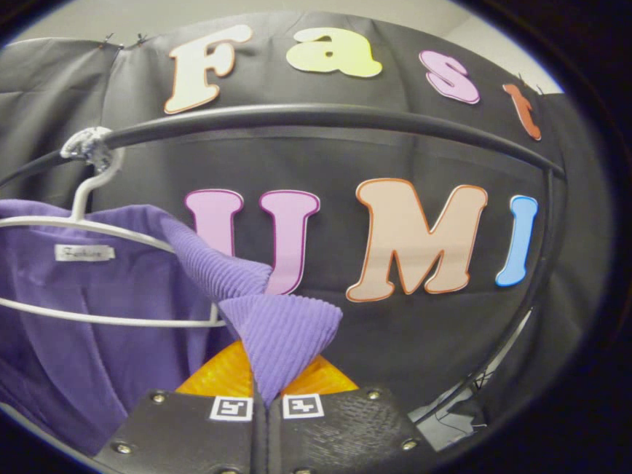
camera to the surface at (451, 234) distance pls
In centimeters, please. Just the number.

47.3

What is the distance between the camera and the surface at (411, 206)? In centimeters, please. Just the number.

45.1

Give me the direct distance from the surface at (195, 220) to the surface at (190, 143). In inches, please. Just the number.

8.7

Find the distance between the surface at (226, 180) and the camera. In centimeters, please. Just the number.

47.8

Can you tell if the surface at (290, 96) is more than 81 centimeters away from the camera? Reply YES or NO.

NO

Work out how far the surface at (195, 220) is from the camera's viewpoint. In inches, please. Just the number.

19.4

